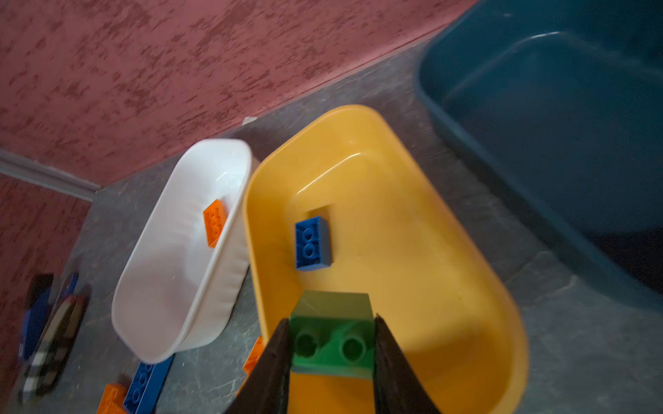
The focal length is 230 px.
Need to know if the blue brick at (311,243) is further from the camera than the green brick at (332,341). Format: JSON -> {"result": true}
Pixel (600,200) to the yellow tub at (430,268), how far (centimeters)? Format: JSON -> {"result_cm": 12.7}
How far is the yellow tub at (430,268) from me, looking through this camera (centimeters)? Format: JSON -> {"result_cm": 20.2}
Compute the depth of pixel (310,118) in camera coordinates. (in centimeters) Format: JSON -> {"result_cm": 35.1}
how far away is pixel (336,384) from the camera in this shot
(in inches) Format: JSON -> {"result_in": 7.9}
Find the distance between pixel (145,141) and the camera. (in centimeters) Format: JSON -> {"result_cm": 51.4}
